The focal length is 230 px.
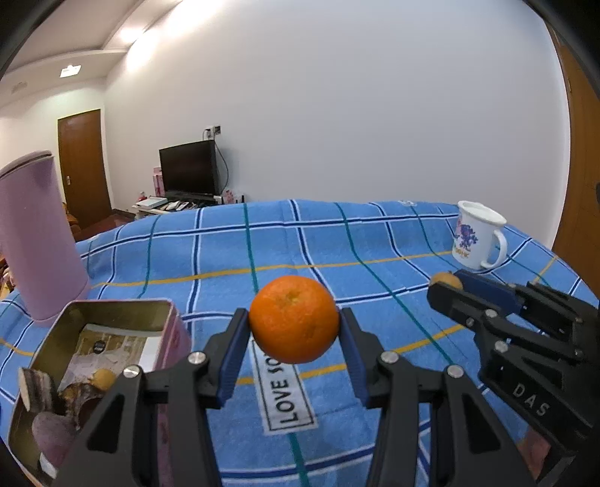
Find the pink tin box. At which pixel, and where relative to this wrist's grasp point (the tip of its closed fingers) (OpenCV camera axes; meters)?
(170, 310), offset (-0.100, 0.010, 0.034)

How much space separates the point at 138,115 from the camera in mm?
1940

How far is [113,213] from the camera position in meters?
3.258

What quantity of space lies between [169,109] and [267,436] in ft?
8.289

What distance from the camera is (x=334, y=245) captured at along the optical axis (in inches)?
13.66

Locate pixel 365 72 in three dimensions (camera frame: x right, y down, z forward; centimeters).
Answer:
(40.7, -104.0, 94.2)

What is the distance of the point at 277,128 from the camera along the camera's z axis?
1.345m

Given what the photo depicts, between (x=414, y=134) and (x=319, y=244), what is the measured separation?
1.102 metres

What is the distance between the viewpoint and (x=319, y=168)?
134.6 centimetres

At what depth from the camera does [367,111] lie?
1053 millimetres

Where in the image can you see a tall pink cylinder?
(35, 239)

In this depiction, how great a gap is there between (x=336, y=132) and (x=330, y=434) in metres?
1.387

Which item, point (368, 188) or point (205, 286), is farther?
point (368, 188)

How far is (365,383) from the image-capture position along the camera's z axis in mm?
68

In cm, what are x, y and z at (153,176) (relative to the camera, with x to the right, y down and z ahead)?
(-149.5, -85.7, 201.8)

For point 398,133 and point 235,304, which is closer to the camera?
point 235,304

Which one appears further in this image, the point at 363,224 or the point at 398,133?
the point at 398,133

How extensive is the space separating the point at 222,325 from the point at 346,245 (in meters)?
0.222

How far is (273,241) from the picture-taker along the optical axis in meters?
0.337
